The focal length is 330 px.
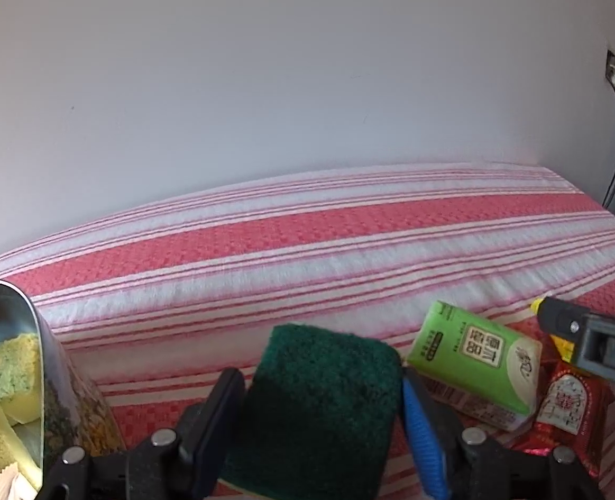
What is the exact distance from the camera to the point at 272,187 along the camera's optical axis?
339 millimetres

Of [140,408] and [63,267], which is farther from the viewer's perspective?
[63,267]

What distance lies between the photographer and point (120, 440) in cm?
11.5

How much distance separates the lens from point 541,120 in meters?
0.41

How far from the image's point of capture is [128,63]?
0.25 metres

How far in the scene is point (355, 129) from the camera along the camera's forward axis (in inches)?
14.14

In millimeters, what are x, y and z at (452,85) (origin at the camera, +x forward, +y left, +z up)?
(349, -182, 218)

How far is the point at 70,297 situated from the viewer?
20.9cm

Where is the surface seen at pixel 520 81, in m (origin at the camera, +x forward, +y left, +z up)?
(0.359, -0.311, 0.267)

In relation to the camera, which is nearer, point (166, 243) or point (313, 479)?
point (313, 479)

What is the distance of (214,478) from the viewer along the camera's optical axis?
6.7cm

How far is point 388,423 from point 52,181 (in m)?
0.40

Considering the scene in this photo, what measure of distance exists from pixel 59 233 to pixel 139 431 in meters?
0.30

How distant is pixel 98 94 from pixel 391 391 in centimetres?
36.1

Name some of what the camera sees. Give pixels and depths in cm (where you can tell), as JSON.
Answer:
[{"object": "bed", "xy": [328, 248], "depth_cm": 24.1}, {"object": "tin", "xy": [19, 325]}, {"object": "sponge", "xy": [318, 418], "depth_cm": 9.1}]

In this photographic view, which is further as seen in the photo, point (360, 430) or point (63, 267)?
point (63, 267)

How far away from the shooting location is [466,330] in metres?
0.14

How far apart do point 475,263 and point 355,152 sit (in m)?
0.21
